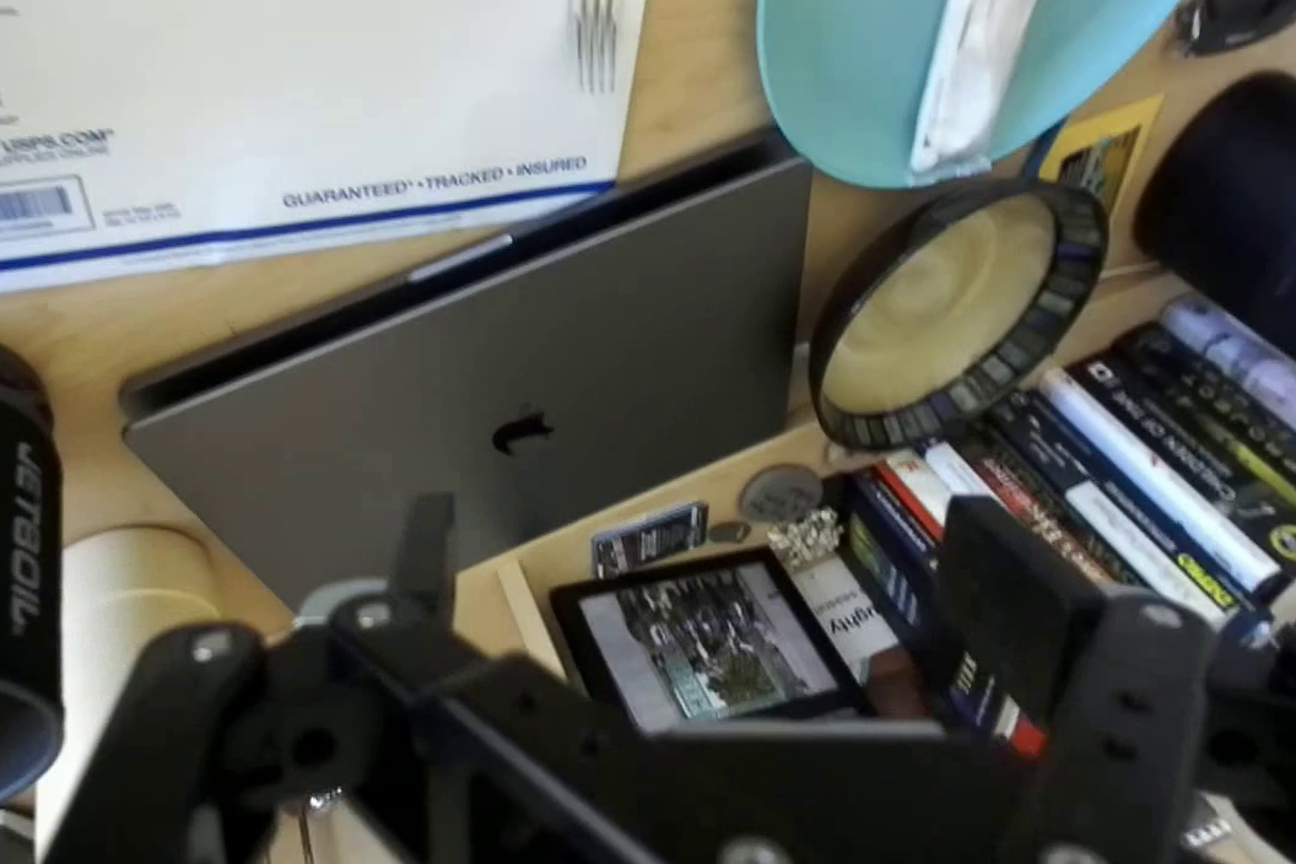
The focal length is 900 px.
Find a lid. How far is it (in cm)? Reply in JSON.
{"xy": [484, 372], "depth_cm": 49.3}
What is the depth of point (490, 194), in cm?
43.0
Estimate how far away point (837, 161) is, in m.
0.480
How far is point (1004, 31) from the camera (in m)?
0.457
